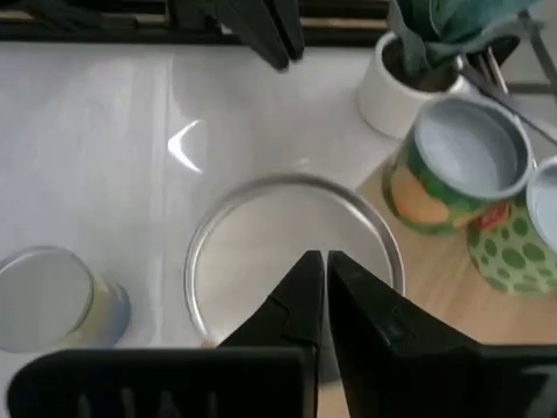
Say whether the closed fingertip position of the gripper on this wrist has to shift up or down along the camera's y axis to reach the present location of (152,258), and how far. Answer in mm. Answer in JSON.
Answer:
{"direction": "down", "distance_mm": 28}

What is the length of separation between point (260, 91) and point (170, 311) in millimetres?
270

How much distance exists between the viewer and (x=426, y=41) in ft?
1.05

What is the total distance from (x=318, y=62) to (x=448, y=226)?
0.33m

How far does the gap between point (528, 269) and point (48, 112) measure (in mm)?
466

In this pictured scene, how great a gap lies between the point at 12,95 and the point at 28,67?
42 millimetres

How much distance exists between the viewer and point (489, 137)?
0.20 meters

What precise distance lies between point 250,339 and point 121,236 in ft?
1.12

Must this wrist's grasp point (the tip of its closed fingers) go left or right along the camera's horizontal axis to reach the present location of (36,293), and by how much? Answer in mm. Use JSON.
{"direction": "left", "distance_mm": 172}

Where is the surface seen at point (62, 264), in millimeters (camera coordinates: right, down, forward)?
(-145, 37, 259)

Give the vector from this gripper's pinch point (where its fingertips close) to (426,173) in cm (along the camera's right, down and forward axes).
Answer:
(5.9, -3.6, 7.6)

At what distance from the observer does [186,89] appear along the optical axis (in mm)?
446

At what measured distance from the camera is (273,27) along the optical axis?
0.403 feet

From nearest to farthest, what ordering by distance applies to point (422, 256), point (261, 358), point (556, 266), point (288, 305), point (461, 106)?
point (261, 358) → point (288, 305) → point (556, 266) → point (461, 106) → point (422, 256)

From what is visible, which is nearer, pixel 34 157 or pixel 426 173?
pixel 426 173

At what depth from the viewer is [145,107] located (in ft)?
1.42

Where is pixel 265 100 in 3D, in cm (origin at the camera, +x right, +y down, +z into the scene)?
(-1.5, -12.9, 44.8)

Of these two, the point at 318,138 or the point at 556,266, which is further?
the point at 318,138

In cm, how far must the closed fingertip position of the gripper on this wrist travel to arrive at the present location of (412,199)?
11.9

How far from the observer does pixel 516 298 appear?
0.706 ft

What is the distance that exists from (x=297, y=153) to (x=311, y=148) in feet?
0.06

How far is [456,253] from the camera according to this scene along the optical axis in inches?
8.83

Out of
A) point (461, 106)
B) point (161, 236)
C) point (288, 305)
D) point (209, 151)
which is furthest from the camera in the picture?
point (209, 151)

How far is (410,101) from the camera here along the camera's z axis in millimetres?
379

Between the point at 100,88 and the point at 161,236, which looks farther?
the point at 100,88

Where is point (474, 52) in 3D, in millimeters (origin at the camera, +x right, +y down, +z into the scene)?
(261, -208, 489)

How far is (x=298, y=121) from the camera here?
0.44m
